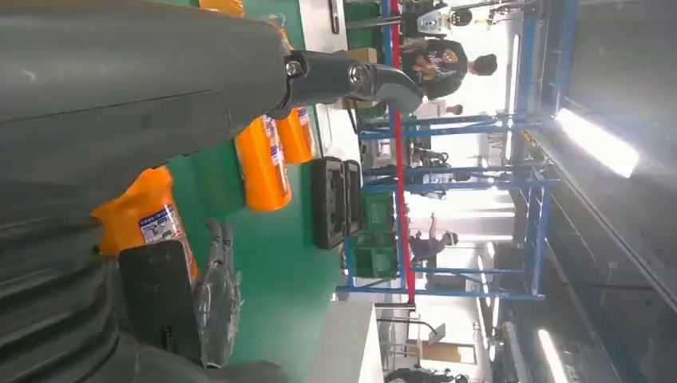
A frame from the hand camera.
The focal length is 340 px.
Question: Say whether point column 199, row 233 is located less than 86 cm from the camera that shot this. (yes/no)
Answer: Yes

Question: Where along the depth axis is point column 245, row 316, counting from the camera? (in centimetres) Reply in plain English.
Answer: From the viewpoint of this photo, point column 245, row 316 is 57.3 cm away.

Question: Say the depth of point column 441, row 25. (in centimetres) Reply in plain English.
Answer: Point column 441, row 25 appears at a camera distance of 302.9 cm.

